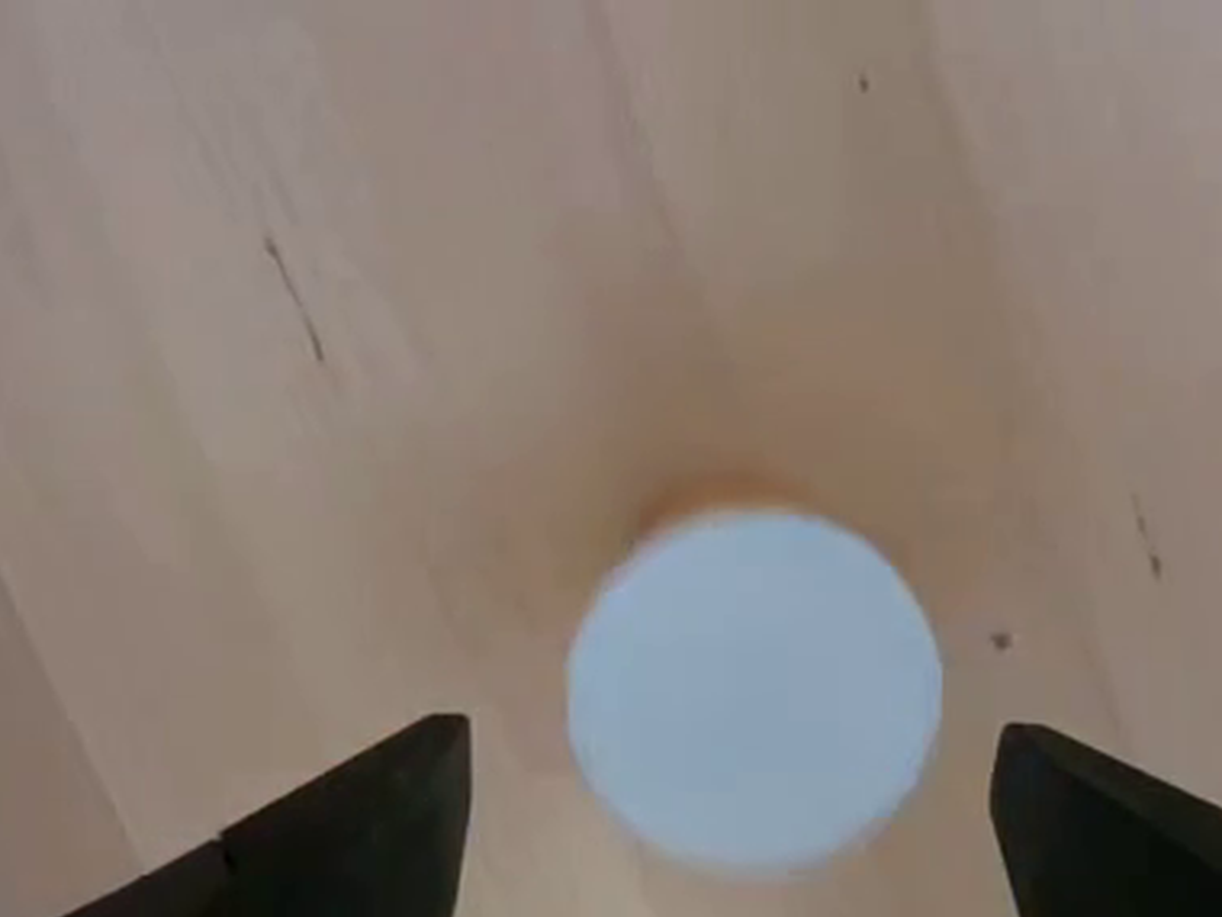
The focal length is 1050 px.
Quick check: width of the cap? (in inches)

Around 1.7 inches

